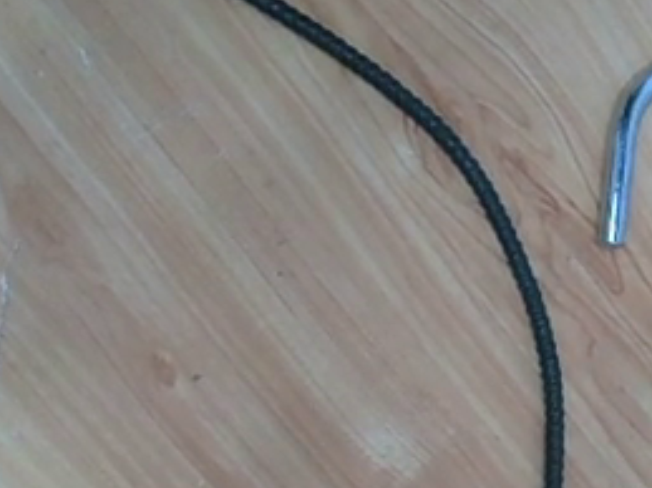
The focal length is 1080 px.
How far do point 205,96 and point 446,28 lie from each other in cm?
7.1

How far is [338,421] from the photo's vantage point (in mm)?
289

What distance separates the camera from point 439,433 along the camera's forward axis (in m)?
0.296

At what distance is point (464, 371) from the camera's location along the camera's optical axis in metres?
0.300

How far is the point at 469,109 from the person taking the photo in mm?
308

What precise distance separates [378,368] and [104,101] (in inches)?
3.95

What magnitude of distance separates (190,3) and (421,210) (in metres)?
0.082

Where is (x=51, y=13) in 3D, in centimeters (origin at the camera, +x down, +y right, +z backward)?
(-5.7, -6.9, -28.1)

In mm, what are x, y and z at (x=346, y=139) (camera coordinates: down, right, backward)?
(-27, 5, -298)

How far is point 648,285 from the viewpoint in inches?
12.51

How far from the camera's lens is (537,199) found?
1.020ft

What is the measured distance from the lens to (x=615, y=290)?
1.033 feet

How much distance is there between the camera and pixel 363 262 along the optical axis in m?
0.296

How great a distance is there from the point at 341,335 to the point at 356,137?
0.177 ft

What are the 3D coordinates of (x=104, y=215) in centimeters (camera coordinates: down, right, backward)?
(-0.7, -5.7, -27.9)

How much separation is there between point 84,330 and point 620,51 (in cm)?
17.3

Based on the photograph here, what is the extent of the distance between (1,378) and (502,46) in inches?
6.46

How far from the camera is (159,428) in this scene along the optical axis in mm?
277
